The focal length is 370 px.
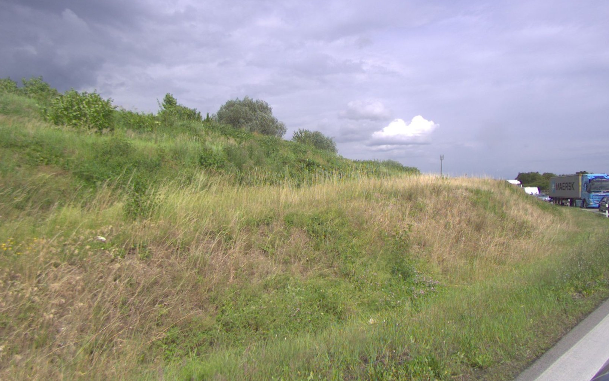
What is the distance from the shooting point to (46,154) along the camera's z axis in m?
10.5

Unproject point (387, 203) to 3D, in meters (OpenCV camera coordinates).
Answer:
(2.59, 0.40, 11.52)

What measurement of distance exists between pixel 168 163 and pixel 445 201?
1025cm

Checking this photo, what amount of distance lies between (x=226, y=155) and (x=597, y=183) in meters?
47.0

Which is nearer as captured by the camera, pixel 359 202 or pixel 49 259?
pixel 49 259

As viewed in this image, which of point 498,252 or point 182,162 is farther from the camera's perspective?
point 182,162

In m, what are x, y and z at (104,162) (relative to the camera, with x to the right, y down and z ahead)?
(-5.94, -0.78, 10.99)

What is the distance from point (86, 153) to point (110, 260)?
27.4ft

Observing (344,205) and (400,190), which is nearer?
(344,205)

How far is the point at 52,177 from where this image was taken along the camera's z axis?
9837 mm

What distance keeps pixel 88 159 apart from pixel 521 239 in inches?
599

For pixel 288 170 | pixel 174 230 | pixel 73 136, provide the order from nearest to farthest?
pixel 174 230 → pixel 73 136 → pixel 288 170

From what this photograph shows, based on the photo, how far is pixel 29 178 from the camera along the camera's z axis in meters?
9.22

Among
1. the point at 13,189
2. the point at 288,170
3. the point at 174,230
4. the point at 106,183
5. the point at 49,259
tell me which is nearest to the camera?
the point at 49,259

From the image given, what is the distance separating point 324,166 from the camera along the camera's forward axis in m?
20.0

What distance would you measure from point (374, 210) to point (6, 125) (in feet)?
37.5

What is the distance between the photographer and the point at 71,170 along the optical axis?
10271 mm

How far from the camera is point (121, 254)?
5.18 meters

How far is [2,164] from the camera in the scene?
9.18 metres

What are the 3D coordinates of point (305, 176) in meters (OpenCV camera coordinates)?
(0.06, -0.67, 18.31)

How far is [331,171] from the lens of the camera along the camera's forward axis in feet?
64.4

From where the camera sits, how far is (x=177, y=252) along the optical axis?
5677 mm

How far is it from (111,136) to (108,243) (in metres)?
10.9
